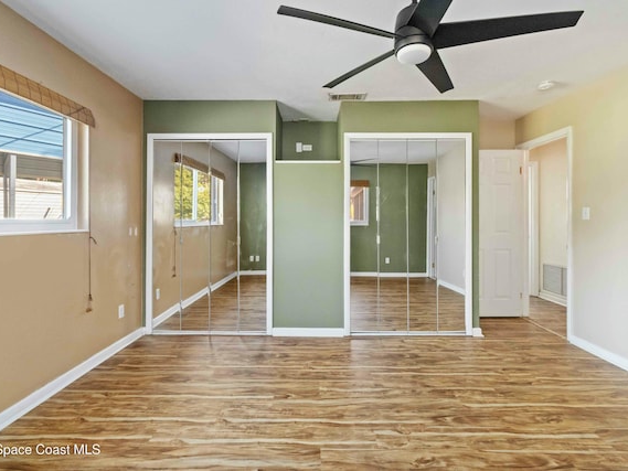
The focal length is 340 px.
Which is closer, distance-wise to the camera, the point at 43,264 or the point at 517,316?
the point at 43,264

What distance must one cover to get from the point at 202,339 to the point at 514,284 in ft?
12.8

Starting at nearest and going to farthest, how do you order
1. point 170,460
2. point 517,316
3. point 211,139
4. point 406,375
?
point 170,460
point 406,375
point 211,139
point 517,316

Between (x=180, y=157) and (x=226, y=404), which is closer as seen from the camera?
(x=226, y=404)

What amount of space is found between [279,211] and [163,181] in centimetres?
136

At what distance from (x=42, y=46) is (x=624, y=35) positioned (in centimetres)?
404

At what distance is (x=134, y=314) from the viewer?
3.58 metres

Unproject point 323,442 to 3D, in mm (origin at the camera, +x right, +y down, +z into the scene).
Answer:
(54, 1175, 1947)

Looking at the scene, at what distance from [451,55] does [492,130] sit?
91.5 inches

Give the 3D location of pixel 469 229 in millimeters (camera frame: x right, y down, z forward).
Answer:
(1687, -60, 3790)

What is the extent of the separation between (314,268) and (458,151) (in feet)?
6.66

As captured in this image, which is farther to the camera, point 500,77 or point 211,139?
point 211,139

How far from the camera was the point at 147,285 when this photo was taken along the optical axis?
12.3 ft

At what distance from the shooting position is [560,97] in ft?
12.2

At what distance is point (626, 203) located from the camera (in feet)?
9.85

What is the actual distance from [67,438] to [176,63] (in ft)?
9.05

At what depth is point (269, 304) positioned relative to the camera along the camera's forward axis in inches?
148

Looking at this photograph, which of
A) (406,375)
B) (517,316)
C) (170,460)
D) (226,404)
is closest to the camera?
(170,460)

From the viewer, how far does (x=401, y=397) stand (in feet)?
8.03

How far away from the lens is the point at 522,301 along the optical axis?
451 cm

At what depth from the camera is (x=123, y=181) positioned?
3355mm

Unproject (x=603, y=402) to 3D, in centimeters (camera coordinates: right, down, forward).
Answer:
(200, 115, 244)

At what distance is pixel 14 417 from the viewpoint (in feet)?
6.86
